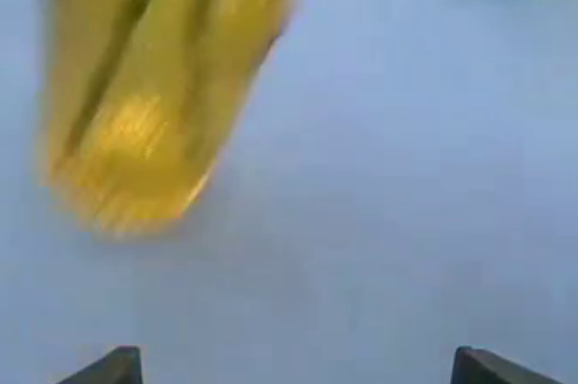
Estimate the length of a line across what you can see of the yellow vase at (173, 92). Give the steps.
True span ≈ 5.6 cm
Edge pixels: (48, 85), (245, 96)
Span in the image = √((245 - 48)² + (96 - 85)²) = 197 px
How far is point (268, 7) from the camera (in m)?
0.147
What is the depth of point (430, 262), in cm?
25.1
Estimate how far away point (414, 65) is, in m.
0.311
